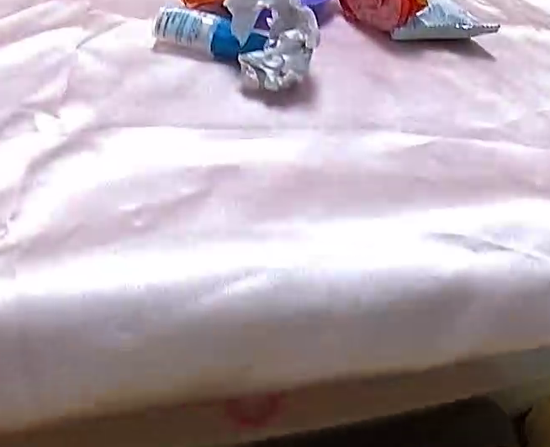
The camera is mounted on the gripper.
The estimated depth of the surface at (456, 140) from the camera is 229 mm.
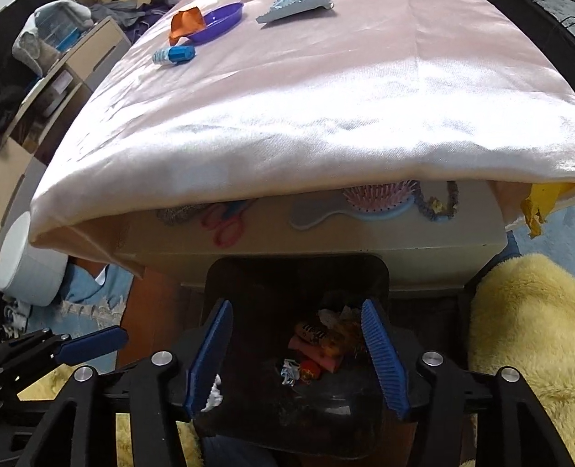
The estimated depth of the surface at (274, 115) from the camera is 137 mm.
